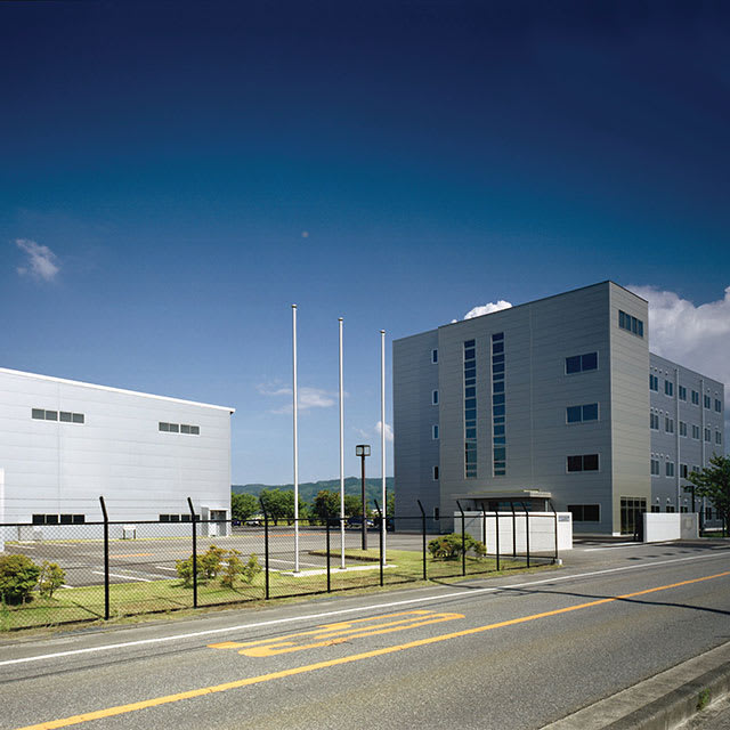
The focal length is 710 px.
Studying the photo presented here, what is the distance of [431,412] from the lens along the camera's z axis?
72812 mm

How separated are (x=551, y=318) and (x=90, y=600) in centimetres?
5033

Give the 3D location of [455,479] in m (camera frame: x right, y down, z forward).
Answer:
(8.52, 10.77, 66.69)

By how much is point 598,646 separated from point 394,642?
10.0 ft

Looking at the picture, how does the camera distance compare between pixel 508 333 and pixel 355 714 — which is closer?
pixel 355 714

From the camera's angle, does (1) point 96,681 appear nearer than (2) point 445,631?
Yes

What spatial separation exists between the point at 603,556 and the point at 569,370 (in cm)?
2961

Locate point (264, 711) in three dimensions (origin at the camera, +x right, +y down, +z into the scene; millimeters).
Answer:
(-1030, 3534, 7246)

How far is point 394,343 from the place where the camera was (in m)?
77.1

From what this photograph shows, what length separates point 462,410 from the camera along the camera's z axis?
219 feet

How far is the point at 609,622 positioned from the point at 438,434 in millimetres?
58406

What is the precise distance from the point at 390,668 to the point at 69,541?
4104 cm

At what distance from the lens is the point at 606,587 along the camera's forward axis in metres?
18.9

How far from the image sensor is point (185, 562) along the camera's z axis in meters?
18.0

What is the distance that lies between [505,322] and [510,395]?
672 centimetres

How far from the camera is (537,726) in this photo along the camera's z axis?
22.0 feet

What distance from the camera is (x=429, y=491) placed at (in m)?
72.5

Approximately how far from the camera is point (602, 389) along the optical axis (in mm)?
56656

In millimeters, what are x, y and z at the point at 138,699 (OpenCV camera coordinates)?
(-2478, 3664, 7770)

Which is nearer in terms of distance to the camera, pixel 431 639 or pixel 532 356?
pixel 431 639

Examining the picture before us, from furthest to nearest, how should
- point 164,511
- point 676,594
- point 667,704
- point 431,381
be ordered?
point 431,381 > point 164,511 > point 676,594 > point 667,704

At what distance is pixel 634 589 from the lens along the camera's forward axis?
18453mm

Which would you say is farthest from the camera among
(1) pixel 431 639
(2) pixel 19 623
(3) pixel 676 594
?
(3) pixel 676 594
